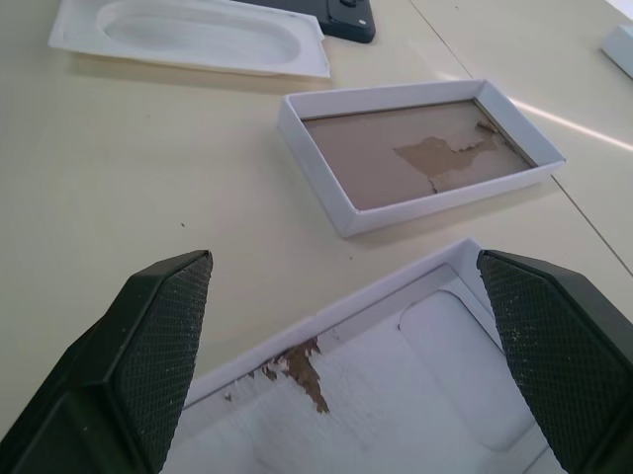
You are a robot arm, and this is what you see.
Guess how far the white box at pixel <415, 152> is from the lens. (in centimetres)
27 cm or so.
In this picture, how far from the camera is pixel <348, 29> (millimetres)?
Close to 324 mm.
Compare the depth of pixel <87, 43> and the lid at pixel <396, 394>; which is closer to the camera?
The lid at pixel <396, 394>.
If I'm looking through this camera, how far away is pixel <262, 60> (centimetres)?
28 cm or so.
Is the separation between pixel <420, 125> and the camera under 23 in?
Yes.
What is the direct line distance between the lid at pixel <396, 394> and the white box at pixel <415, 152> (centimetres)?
Best guess: 17 cm.
